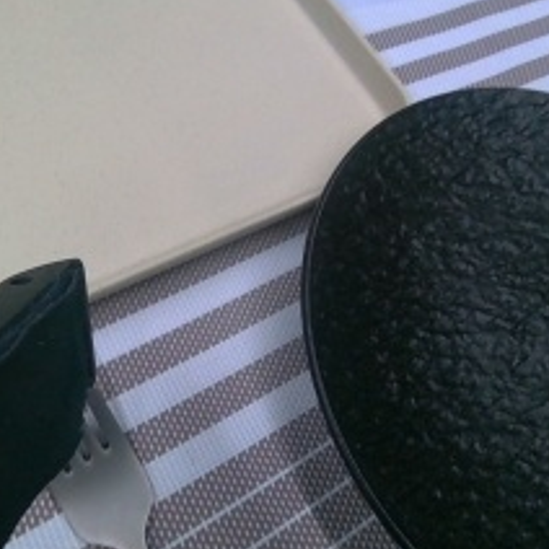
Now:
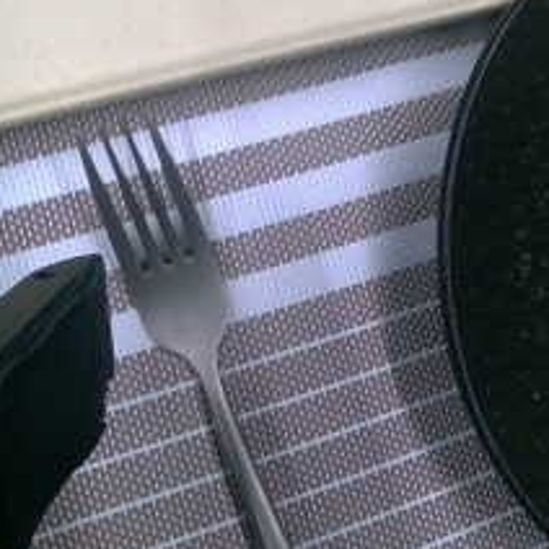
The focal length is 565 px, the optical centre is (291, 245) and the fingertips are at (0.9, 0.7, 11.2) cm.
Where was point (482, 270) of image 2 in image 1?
[357, 394]
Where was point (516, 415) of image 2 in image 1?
[424, 514]
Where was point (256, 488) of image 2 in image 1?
out of view
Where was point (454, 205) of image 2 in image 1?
[317, 347]
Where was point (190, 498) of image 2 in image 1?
out of view
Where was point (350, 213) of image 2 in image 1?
[242, 380]
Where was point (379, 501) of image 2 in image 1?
out of view
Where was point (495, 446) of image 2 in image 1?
[408, 541]
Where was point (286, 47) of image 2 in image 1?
[158, 260]
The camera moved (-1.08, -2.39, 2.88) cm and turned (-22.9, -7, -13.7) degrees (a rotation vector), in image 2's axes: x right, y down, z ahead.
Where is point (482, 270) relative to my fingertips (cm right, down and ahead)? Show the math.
Same point in image 1: (357, 394)
Lens distortion: small
Without the rotation = (357, 394) rotated by (22.9, 7, 13.7) degrees = (415, 186)
Parallax in y = 186 - 270 = -84 px
Pixels from centre = 186 - 245 = -59 px
Depth = (focal length * move down - pixels from centre * move ahead) / parallax = (565 * (-2.39) - (-59) * 2.88) / (-84) = (-1350.35 - (-169.92)) / (-84) = -1180.43 / (-84) = 14.1 cm
Right of the camera = (x - centre x) * depth / focal length = (482 - 291) * 14.1 / 565 = 4.8 cm
Down from the camera = (y - centre y) * depth / focal length = (270 - 245) * 14.1 / 565 = 0.6 cm
Offset = (right, down, depth) - fingertips = (4.8, 0.6, 14.1) - (0.9, 0.7, 11.2) = (3.9, -0.1, 2.9) cm
Between the fingers? no
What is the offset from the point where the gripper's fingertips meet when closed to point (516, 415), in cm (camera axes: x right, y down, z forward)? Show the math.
Same point in image 1: (424, 514)
Lens distortion: small
Without the rotation = (424, 514) rotated by (22.9, 7, 13.7) degrees = (443, 305)
Parallax in y = 305 - 415 = -110 px
Pixels from centre = 305 - 245 = 60 px
Depth = (focal length * move down - pixels from centre * move ahead) / parallax = (565 * (-2.39) - 60 * 2.88) / (-110) = (-1350.35 - 172.8) / (-110) = -1523.15 / (-110) = 13.8 cm
Right of the camera = (x - centre x) * depth / focal length = (516 - 291) * 13.8 / 565 = 5.5 cm
Down from the camera = (y - centre y) * depth / focal length = (415 - 245) * 13.8 / 565 = 4.2 cm
Offset = (right, down, depth) - fingertips = (5.5, 4.2, 13.8) - (0.9, 0.7, 11.2) = (4.6, 3.5, 2.6) cm
Between the fingers? no
